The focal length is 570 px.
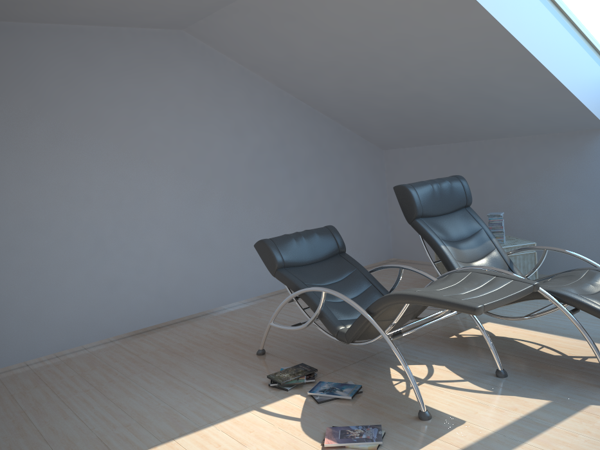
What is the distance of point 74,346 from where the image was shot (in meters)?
5.25

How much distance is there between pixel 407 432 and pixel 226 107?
161 inches

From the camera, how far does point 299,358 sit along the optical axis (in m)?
4.46

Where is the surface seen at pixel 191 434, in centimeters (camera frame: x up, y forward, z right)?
(-125, 338, -65)

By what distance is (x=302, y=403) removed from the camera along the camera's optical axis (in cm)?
365

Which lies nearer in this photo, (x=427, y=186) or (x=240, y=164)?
(x=427, y=186)

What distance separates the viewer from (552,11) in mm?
4618

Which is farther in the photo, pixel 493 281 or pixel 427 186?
pixel 427 186

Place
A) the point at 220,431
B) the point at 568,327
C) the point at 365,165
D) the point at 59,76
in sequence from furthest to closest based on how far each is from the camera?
the point at 365,165 → the point at 59,76 → the point at 568,327 → the point at 220,431

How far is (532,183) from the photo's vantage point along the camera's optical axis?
5955mm

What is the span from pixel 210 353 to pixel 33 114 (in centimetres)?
258

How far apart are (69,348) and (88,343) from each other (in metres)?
0.17

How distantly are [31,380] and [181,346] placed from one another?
1.22m

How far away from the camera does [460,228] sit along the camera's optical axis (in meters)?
4.62

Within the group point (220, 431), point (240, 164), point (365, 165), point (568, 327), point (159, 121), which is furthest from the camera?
point (365, 165)

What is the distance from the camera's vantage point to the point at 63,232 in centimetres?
516

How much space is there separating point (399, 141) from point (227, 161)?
2255 millimetres

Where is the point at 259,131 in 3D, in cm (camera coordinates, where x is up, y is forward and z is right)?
(105, 639, -45)

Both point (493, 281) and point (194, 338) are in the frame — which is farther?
point (194, 338)

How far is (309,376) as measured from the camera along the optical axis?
3989 millimetres

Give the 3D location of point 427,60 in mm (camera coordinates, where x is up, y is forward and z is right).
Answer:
(1442, 5001, 1121)

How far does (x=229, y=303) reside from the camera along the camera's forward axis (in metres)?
6.23

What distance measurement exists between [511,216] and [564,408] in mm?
3310
